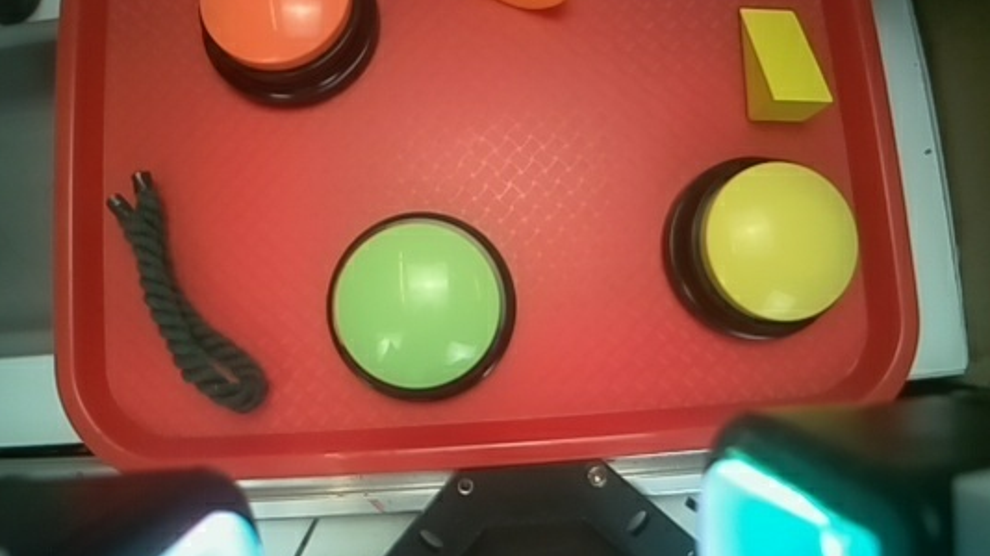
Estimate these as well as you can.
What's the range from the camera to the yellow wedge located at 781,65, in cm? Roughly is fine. 29 centimeters
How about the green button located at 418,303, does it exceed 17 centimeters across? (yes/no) no
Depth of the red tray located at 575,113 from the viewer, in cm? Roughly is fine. 29 centimeters
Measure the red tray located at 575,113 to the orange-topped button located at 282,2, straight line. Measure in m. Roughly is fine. 0.14 meters
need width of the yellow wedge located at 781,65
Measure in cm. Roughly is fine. 4 centimeters
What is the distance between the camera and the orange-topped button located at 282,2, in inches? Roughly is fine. 10 inches
